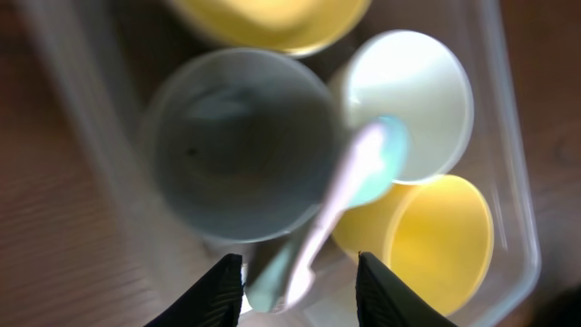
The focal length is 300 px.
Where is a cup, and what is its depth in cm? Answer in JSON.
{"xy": [241, 142], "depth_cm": 19.5}
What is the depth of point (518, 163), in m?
0.31
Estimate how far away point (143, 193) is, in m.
0.18
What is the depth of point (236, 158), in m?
0.19
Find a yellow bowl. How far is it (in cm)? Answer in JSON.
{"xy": [424, 227], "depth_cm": 19.9}
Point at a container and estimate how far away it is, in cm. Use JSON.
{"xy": [115, 44], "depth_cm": 17.1}
